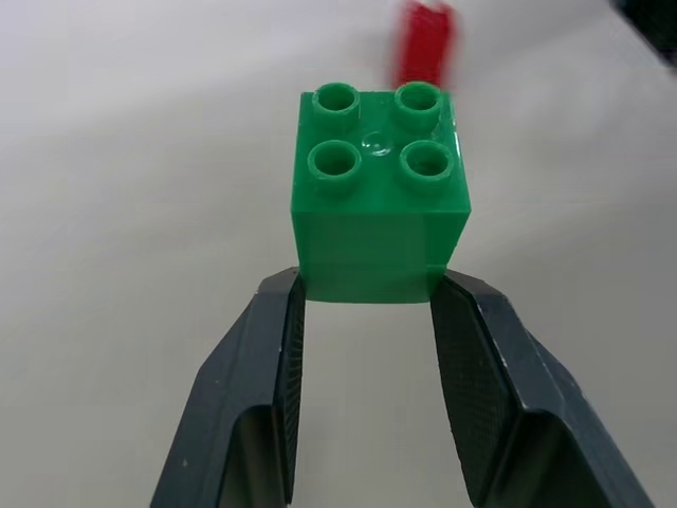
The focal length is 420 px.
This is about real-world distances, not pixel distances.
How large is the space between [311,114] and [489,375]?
0.06 m

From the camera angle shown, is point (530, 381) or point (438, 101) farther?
point (438, 101)

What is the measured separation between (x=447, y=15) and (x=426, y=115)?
175 millimetres

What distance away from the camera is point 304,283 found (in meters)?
0.09

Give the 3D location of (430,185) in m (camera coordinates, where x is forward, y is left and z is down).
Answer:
(0.074, -0.016, -0.012)

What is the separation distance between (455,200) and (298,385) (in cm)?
4.4

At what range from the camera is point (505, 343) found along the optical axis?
2.52 inches

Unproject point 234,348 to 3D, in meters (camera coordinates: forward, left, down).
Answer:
(0.065, 0.016, 0.015)

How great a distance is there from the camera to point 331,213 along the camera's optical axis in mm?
75

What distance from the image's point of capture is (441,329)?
0.286 ft

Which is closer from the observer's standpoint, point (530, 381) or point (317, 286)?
point (530, 381)

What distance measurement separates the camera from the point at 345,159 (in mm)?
79

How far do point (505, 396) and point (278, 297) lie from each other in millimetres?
41

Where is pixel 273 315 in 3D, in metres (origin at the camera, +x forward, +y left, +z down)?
(0.072, 0.011, 0.010)

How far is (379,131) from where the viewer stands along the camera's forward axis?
0.275 feet

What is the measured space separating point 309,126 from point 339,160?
0.036ft

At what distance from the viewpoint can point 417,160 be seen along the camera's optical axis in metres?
0.08

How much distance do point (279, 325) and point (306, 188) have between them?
0.03m

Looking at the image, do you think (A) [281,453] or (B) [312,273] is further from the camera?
(B) [312,273]

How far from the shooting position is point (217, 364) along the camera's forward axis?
6.3 centimetres

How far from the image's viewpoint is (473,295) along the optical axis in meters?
0.08
